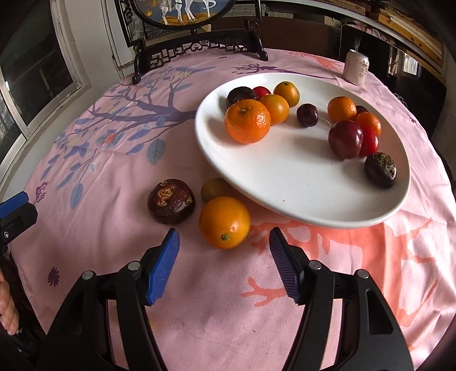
If this photo were mirrored by mistake, on which side of the dark wrinkled fruit at (x=171, y=200) would the dark round fruit at (x=306, y=114) appear, right or left? Return JSON. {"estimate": "left"}
Treating the picture as a map oriented with north at the top, which is further south: the dark round fruit at (x=306, y=114) or the dark wrinkled fruit at (x=171, y=200)? Return JSON. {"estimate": "the dark wrinkled fruit"}
Is the pixel column number of the dark round fruit at (x=306, y=114) lower than that of the image's centre column? Return JSON. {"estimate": "no"}
Suppose the photo is turned upside down. Does the dark wrinkled fruit at (x=171, y=200) end up nearer the bottom than the dark round fruit at (x=306, y=114)? Return JSON. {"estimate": "no"}
